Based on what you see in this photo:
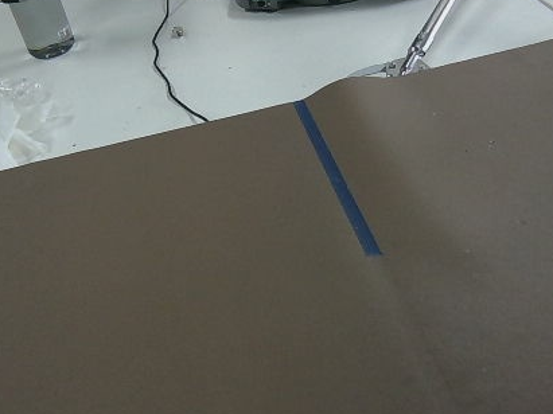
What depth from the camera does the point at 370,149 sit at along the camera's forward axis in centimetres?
48.5

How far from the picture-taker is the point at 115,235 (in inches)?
17.75

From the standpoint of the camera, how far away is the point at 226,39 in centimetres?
88.6

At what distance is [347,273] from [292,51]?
505mm

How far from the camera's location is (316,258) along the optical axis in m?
0.409

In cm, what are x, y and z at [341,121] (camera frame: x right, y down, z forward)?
(5.3, -7.1, 51.5)

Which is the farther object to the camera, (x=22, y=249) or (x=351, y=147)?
(x=351, y=147)

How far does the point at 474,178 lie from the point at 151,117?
1.433ft

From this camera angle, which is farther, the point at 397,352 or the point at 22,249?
the point at 22,249

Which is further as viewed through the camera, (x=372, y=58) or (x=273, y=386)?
(x=372, y=58)

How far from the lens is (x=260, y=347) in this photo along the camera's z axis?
1.196 feet

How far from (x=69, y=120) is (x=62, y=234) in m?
0.356

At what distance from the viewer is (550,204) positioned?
417 millimetres

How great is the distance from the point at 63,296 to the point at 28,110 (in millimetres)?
425

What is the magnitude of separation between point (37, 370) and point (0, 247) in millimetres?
123

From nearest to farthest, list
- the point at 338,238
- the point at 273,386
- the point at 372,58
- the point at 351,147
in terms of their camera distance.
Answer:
the point at 273,386 → the point at 338,238 → the point at 351,147 → the point at 372,58

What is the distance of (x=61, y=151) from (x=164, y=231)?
33.8cm

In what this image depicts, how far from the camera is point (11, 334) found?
39.7 cm

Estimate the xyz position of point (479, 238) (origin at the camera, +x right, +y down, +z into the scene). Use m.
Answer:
(0.130, 0.020, 0.404)

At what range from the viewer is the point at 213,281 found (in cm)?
40.7

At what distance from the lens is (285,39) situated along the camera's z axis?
0.863m

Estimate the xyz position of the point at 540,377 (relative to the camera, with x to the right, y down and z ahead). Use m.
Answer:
(0.136, 0.088, 0.329)

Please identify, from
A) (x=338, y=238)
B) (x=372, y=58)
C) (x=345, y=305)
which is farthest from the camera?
(x=372, y=58)
